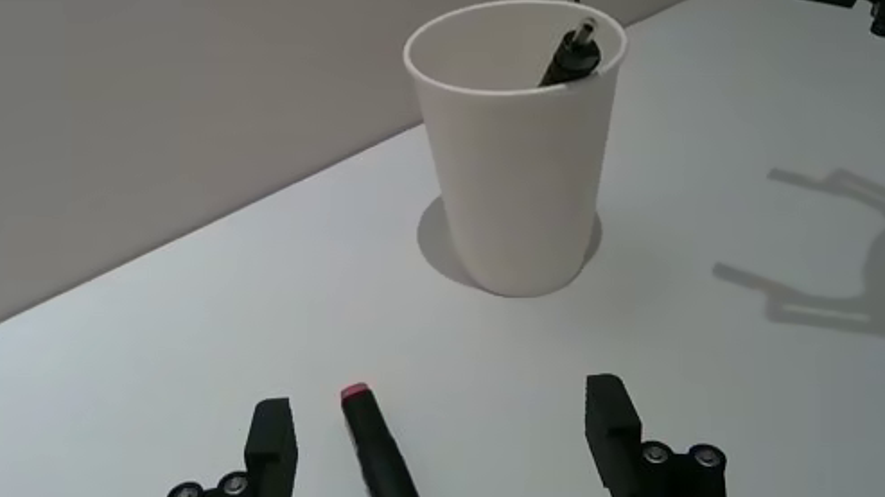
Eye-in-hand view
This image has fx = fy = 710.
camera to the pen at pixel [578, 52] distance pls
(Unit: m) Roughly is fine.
Roughly 0.24 meters from the viewpoint.
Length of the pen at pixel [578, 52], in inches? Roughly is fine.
I'd say 1 inch.
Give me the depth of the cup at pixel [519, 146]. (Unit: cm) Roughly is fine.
It's about 26 centimeters away.
